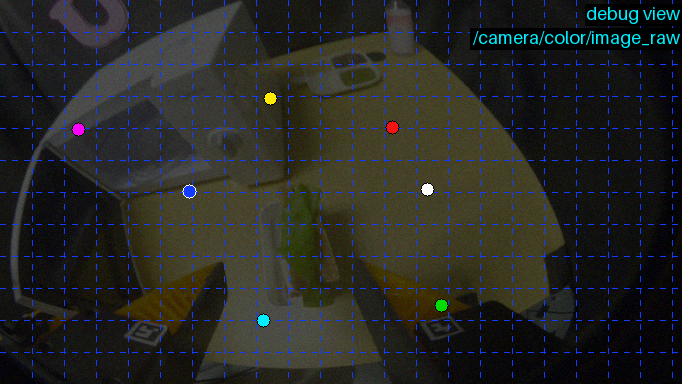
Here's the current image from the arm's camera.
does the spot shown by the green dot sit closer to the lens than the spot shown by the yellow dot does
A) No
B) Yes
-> B) Yes
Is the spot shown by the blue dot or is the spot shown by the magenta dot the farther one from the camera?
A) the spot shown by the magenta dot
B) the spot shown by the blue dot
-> B) the spot shown by the blue dot
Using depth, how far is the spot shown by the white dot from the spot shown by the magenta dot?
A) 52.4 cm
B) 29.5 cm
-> A) 52.4 cm
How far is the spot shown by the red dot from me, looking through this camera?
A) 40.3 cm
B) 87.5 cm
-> A) 40.3 cm
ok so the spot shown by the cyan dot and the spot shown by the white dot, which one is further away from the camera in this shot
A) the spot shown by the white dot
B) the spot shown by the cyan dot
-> A) the spot shown by the white dot
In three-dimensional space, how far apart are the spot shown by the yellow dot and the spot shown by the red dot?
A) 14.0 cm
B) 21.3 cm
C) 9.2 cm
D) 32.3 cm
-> B) 21.3 cm
